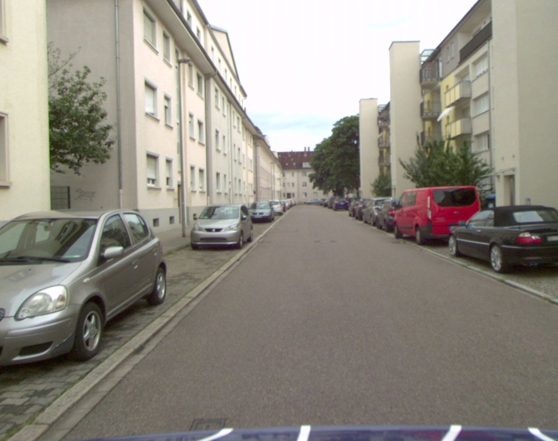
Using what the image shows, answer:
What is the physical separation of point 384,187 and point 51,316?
49690 mm

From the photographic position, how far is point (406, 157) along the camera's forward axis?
41.5m

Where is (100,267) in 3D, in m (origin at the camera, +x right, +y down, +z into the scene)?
(-1.93, 0.51, 5.03)

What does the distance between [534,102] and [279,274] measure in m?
14.3

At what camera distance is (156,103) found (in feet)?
66.6

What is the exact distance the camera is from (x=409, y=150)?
136 ft

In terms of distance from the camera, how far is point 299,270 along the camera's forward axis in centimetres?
1050

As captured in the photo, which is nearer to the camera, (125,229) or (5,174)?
(125,229)

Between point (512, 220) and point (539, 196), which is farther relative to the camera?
point (539, 196)

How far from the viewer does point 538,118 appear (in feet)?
57.6

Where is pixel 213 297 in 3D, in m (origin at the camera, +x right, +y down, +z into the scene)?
(-1.13, 1.35, 7.97)

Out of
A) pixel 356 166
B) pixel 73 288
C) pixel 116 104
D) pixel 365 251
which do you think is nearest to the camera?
pixel 73 288

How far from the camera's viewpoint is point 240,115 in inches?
1721

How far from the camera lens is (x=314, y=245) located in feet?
52.7

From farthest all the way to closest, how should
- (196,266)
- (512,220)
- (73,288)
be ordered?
(196,266), (512,220), (73,288)

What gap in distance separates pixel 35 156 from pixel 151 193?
833cm

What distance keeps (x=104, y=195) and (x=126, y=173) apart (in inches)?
48.0

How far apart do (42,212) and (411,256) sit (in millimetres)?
9706

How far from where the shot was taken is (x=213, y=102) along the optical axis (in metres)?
30.4

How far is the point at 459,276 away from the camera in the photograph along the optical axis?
9.29m

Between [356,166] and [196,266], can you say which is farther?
[356,166]

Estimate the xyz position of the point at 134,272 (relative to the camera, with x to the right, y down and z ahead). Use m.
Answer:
(-1.82, 0.66, 5.85)

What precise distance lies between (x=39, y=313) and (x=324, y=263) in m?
7.79
